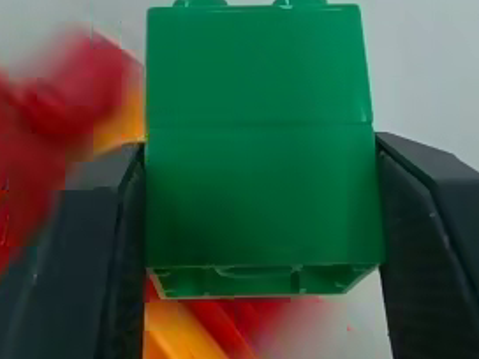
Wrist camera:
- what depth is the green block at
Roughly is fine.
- Approximately 9 cm.
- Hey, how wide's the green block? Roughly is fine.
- Approximately 3 cm.
